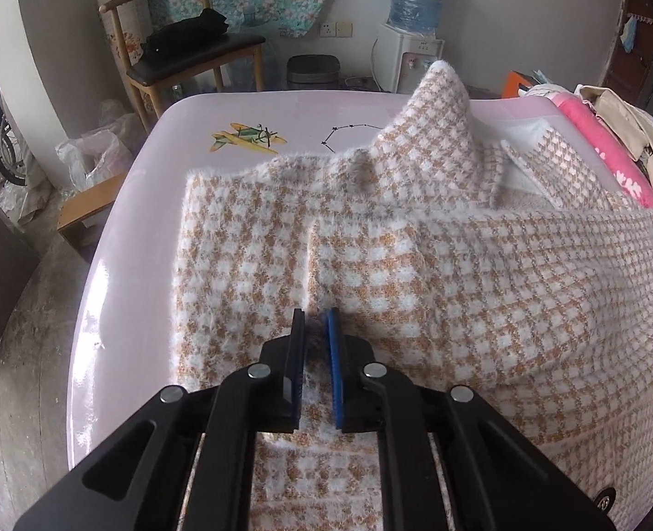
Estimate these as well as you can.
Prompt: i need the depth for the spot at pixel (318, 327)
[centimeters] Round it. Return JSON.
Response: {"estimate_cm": 12}

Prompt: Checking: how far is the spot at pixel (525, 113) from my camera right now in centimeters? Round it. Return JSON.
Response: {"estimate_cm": 27}

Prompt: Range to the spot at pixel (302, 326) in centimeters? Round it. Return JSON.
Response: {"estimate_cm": 11}

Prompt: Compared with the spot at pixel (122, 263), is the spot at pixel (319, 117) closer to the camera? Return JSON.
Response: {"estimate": false}

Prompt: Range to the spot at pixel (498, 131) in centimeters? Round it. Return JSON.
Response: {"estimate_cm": 25}

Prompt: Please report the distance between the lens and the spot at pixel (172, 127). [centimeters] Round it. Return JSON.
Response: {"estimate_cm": 23}

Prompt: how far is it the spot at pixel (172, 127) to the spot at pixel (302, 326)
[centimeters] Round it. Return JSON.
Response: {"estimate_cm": 25}

